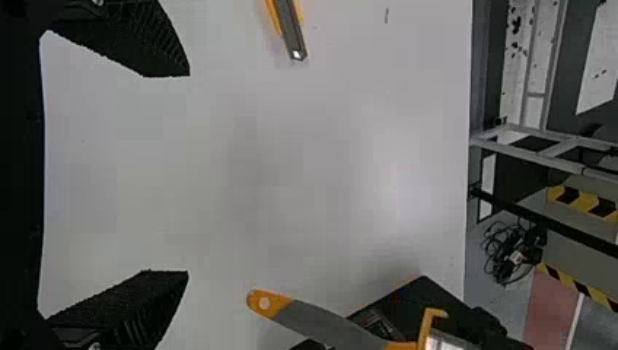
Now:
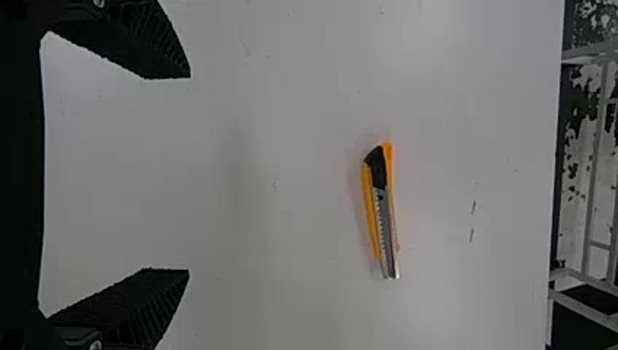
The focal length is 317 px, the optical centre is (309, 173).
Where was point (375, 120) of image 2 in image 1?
out of view
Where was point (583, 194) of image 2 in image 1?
[525, 50]
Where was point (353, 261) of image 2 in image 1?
[253, 43]
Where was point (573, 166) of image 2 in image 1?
[517, 21]
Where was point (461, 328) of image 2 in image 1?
[385, 123]
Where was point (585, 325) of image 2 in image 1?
[520, 174]
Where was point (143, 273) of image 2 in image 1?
on the gripper
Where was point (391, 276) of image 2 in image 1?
[298, 56]
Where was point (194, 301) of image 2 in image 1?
[66, 90]
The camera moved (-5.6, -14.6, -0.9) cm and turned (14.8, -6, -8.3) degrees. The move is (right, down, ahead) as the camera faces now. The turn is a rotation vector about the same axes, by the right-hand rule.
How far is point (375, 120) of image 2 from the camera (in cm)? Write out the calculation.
Match in image 1: out of view, so can't triangulate
Depth ≈ 33.1 cm
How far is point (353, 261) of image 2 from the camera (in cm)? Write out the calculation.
Match in image 1: (253, 43)
Lens distortion: small
Corrected for the turn = (253, 43) rotated by (-14.8, 6, 8.3) degrees = (302, 128)
Disparity in y = 128 - 261 = -133 px
Pixels from centre = 128 - 173 = -45 px
Depth = (focal length · move down - pixels from centre · move ahead) / disparity = (317 · (-14.6) - (-45) · (-0.9)) / (-133) = (-4628.2 - 40.5) / (-133) = -4668.7 / (-133) = 35.1 cm
